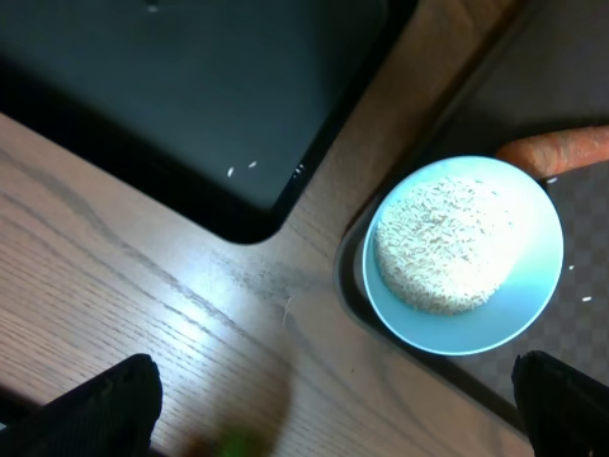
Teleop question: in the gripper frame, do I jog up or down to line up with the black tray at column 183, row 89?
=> Up.
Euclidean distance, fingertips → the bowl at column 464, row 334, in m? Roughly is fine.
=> 0.19 meters.
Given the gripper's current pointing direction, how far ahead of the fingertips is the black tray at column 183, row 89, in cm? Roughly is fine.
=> 20 centimeters.
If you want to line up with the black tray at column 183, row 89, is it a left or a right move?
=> Left.
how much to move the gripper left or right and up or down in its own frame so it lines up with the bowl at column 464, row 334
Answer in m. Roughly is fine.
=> 0.08 meters to the right; 0.11 meters down.
